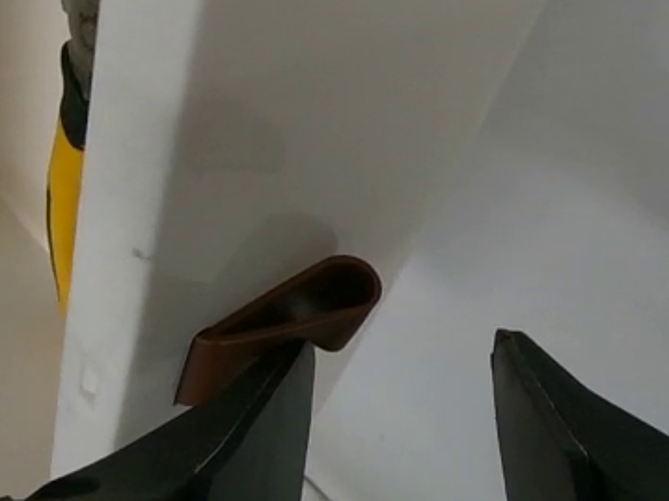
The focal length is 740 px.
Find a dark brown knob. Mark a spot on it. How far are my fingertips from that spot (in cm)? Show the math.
Where the fingertips would meet: pixel (400, 343), depth ≈ 14.9 cm
Dark brown knob: pixel (293, 323), depth ≈ 13.4 cm
Ahead = object depth − fingertip depth = 13.4 − 14.9 = -1.5 cm
Right of the fingertips ≈ -1.9 cm
Down from the fingertips ≈ -0.6 cm
Total distance = √(ahead² + right² + down²) = √((-1.5)² + (-1.9)² + (-0.6)²) = 2.5 cm
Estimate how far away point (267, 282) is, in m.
0.133
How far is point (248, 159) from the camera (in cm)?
10.9
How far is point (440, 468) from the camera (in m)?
0.412
